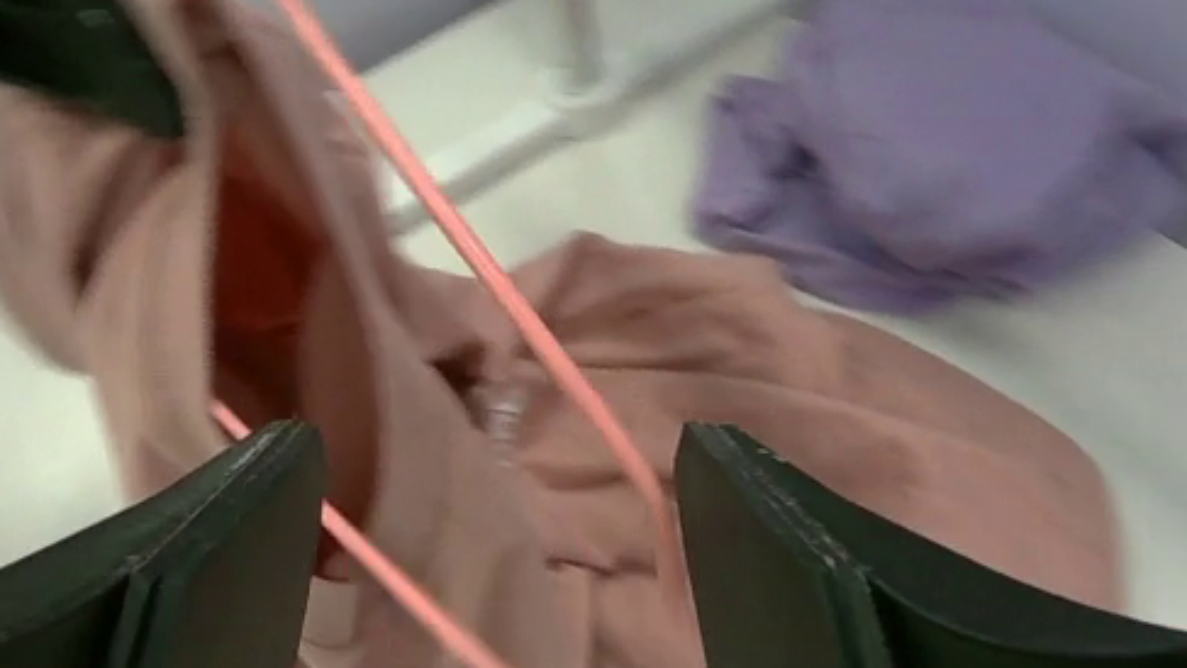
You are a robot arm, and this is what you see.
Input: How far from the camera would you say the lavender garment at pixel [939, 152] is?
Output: ~46.5 cm
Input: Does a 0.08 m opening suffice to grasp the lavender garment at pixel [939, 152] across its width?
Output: no
